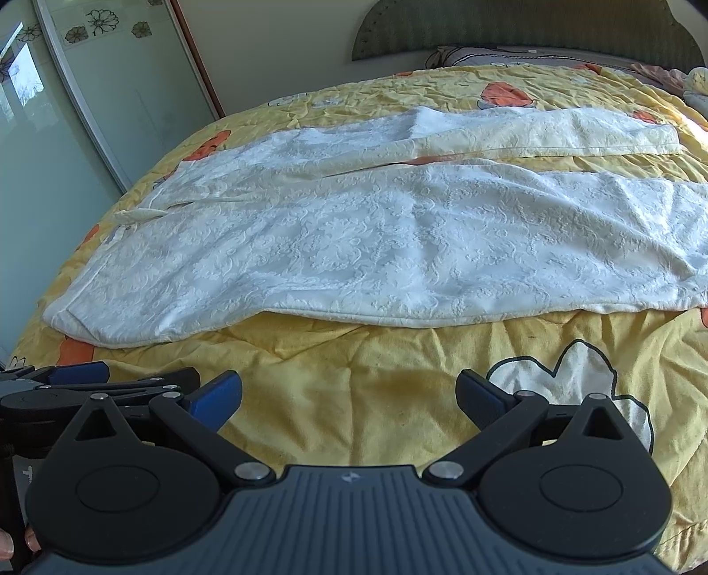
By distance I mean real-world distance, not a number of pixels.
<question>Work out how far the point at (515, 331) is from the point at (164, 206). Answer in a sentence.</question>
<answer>The 3D distance between the point at (515, 331) and the point at (164, 206) comes to 424 mm.</answer>
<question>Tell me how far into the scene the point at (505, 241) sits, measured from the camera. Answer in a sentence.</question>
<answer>The point at (505, 241) sits 212 mm from the camera.</answer>
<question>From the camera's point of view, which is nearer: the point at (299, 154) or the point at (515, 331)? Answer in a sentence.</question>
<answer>Of the point at (299, 154) and the point at (515, 331), the one in front from the camera's view is the point at (515, 331).</answer>
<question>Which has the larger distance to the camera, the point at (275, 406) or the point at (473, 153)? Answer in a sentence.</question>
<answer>Out of the point at (275, 406) and the point at (473, 153), the one further from the camera is the point at (473, 153).</answer>
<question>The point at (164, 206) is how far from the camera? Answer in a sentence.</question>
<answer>The distance from the camera to the point at (164, 206) is 380 mm.</answer>
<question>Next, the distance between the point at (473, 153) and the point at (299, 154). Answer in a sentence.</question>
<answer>The vector from the point at (473, 153) to the point at (299, 154) has a length of 219 mm.</answer>
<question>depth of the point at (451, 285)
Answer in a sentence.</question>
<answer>The camera is separated from the point at (451, 285) by 194 mm.</answer>
